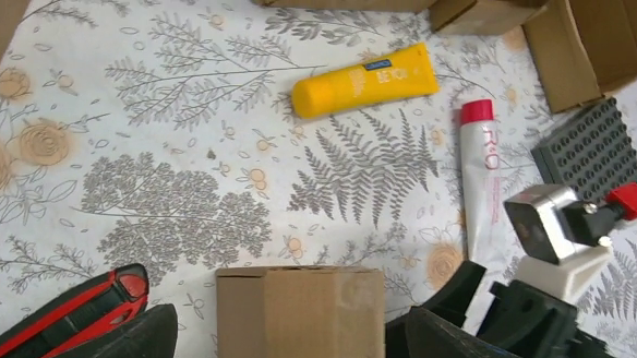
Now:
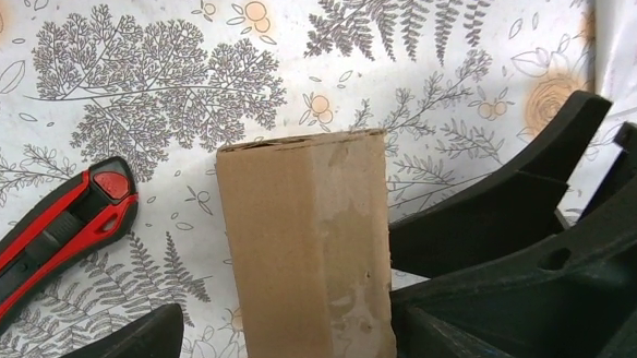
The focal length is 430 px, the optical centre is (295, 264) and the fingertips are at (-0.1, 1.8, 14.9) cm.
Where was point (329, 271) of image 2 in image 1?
[342, 355]
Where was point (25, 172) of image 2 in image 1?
[51, 267]
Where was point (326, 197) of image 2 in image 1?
[344, 306]
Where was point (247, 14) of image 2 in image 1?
[251, 176]
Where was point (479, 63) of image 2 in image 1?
[399, 231]
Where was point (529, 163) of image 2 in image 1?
[443, 300]
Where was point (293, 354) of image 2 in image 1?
out of view
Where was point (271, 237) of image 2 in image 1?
[300, 330]
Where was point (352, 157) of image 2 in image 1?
[363, 283]
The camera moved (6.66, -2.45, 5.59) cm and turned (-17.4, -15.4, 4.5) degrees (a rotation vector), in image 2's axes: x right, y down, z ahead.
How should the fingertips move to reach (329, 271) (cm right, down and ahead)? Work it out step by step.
Match in image 1: (342, 355)
Lens distortion: small
Without the rotation = (342, 355) rotated by (17.4, 15.4, -4.5) degrees = (467, 215)
Shift in x = 467 − 329 = 138 px
Pixels from centre = 467 − 295 = 172 px
Depth = (focal length × move right − pixels from centre × move ahead) ÷ shift = (430 × 6.66 − 172 × 5.59) ÷ 138 = (2863.8 − 961.48) ÷ 138 = 1902.32 ÷ 138 = 13.8 cm
Right of the camera = (x − centre x) × depth ÷ focal length = (329 − 295) × 13.8 ÷ 430 = 1.1 cm
Down from the camera = (y − centre y) × depth ÷ focal length = (271 − 264) × 13.8 ÷ 430 = 0.2 cm
Offset = (right, down, depth) − fingertips = (1.1, 0.2, 13.8) − (-0.1, 1.8, 14.9) = (1.2, -1.6, -1.1) cm
Between the fingers? no
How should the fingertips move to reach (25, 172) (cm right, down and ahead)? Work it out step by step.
Match in image 1: (51, 267)
Lens distortion: small
Without the rotation = (51, 267) rotated by (17.4, 15.4, -4.5) degrees = (177, 153)
Shift in x = 177 − 25 = 152 px
Pixels from centre = 177 − 295 = -118 px
Depth = (focal length × move right − pixels from centre × move ahead) ÷ shift = (430 × 6.66 − (-118) × 5.59) ÷ 152 = (2863.8 − (-659.62)) ÷ 152 = 3523.42 ÷ 152 = 23.2 cm
Right of the camera ≈ -14.8 cm
Down from the camera ≈ -5.0 cm
Offset = (right, down, depth) − fingertips = (-14.8, -5.0, 23.2) − (-0.1, 1.8, 14.9) = (-14.7, -6.8, 8.3) cm
Between the fingers? no
